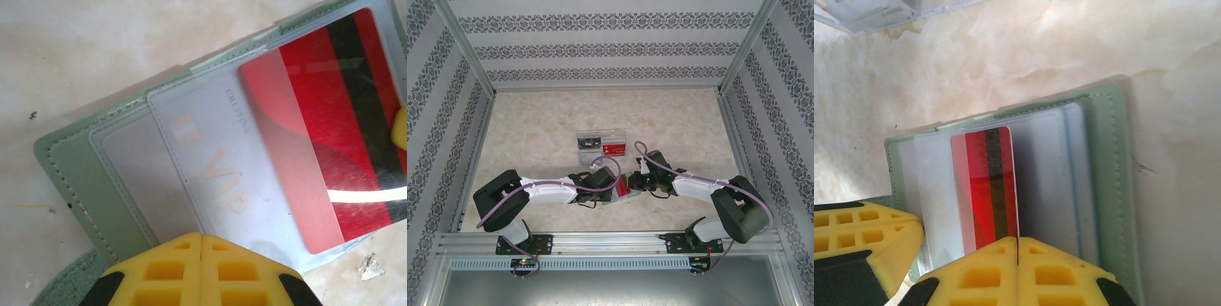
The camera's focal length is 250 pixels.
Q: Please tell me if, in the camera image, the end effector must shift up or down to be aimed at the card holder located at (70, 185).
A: up
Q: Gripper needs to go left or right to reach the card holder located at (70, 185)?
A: left
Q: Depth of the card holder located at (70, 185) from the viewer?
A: 8.3cm
